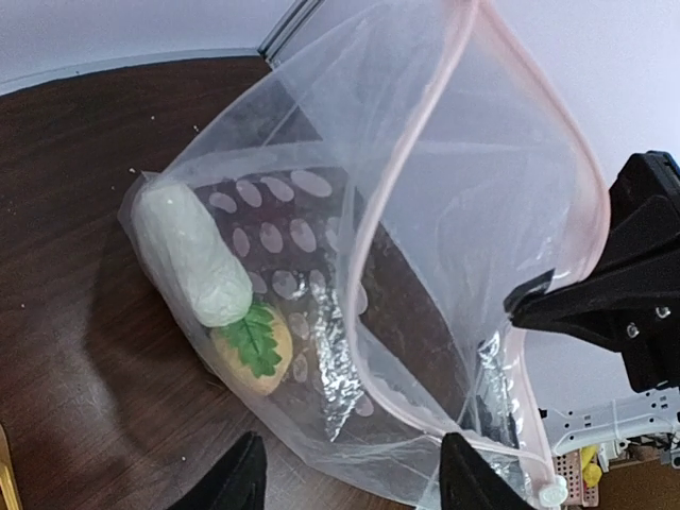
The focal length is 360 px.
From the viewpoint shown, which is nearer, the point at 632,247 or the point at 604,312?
the point at 632,247

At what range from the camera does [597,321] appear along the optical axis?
13.0cm

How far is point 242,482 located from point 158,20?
52.9 centimetres

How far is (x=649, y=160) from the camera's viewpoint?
0.114 meters

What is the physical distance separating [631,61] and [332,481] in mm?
662

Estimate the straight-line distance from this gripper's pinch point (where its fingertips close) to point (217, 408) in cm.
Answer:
25.6

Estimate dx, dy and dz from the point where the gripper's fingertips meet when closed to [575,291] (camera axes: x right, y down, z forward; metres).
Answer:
(0.077, -0.044, 0.013)

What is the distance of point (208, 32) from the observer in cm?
44.9

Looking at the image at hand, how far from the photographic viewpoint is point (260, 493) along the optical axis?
0.286 feet

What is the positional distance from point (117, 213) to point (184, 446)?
231 millimetres

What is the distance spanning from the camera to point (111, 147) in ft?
1.039

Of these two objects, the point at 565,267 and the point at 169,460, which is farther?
the point at 169,460

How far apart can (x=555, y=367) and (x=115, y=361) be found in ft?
2.334

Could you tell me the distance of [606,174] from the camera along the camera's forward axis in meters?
0.423

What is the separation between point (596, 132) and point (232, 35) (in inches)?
23.25

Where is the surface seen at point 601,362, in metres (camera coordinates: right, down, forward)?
(0.483, 0.185, 0.549)

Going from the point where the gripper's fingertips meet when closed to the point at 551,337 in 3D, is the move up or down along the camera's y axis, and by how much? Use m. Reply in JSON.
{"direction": "down", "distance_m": 0.080}

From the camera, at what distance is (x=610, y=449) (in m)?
0.966

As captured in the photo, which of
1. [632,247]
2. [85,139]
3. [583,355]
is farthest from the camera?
[583,355]

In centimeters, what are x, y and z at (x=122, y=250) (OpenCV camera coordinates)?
(-21.5, -1.5, 29.4)

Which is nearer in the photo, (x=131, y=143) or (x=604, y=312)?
(x=604, y=312)

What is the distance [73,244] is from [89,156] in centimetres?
10.3

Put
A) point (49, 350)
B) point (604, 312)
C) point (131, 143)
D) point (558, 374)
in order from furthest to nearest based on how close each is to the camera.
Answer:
1. point (558, 374)
2. point (131, 143)
3. point (49, 350)
4. point (604, 312)

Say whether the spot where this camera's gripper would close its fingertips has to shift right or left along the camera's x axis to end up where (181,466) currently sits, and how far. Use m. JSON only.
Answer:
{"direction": "left", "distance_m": 0.147}

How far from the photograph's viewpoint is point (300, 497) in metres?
0.313

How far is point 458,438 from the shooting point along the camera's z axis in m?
0.085

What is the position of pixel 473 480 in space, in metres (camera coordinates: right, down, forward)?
(0.027, 0.047, 0.066)
